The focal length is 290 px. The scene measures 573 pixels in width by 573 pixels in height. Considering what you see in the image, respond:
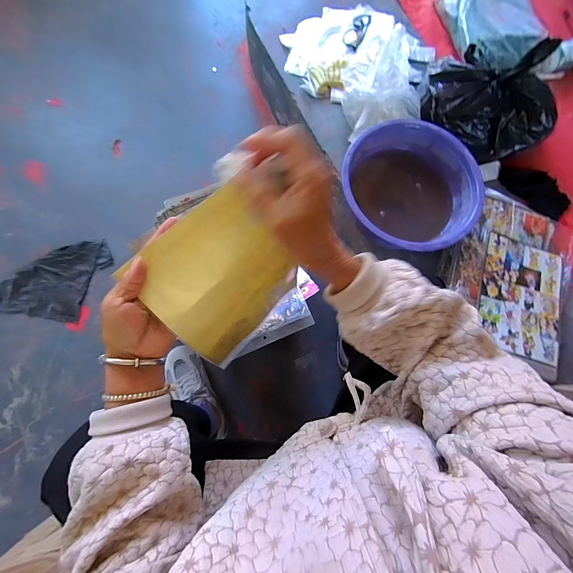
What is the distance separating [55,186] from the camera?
0.88m

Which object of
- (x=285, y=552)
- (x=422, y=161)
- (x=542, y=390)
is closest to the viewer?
(x=285, y=552)

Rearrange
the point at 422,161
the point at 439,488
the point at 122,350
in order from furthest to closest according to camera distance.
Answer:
the point at 422,161, the point at 122,350, the point at 439,488

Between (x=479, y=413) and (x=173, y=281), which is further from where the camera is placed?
(x=173, y=281)

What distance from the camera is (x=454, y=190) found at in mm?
651

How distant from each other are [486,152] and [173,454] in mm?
854

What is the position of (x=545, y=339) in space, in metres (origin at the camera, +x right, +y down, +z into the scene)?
(0.547, 0.111, 0.616)

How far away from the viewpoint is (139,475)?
0.850ft

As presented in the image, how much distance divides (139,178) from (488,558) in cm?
105.7

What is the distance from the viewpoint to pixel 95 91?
3.107ft

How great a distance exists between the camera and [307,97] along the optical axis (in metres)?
0.74

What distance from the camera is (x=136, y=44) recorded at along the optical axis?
1.00m

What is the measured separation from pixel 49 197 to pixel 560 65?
145.0 cm

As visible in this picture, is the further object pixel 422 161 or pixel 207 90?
pixel 207 90

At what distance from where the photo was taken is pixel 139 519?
0.26m

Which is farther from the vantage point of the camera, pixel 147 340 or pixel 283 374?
pixel 283 374

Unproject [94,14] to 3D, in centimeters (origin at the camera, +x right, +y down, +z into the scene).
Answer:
(-67.1, -95.0, 102.8)

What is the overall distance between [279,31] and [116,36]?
622 mm

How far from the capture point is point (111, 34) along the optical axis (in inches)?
39.59

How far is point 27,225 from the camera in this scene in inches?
33.23

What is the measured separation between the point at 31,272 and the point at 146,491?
783 mm

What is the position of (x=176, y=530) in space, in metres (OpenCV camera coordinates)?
(-0.098, 0.218, 0.266)

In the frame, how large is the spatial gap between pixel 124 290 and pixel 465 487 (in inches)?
12.00
